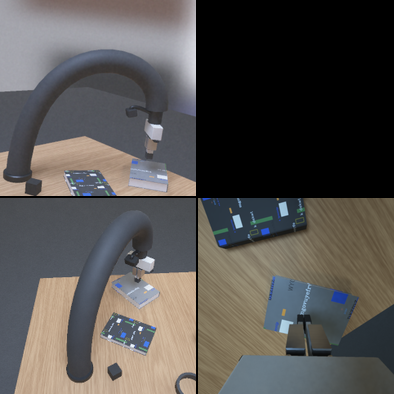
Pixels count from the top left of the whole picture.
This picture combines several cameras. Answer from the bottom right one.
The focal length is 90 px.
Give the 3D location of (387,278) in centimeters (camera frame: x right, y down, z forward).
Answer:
(20.5, -3.9, 21.0)

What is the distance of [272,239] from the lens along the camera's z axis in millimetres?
197

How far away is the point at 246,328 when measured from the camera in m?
0.253

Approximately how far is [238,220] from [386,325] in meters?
1.466

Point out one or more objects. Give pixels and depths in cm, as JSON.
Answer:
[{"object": "book", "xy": [310, 303], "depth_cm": 20.0}]

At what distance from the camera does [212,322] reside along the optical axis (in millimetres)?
252

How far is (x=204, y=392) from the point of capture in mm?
321

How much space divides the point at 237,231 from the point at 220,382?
0.448m

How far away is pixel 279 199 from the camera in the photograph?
0.164 metres

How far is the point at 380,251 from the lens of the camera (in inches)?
7.74

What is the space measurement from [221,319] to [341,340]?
1.202 meters

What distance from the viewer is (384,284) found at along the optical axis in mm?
213

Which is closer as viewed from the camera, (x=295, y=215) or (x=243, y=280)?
(x=295, y=215)

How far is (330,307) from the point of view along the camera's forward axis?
20.1 cm

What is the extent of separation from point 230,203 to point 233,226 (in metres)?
0.036

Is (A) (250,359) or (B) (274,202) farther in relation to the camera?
(B) (274,202)

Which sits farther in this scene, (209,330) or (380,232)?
(209,330)

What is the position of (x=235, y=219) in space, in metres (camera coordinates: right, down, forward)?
(-0.113, -0.141, 0.174)
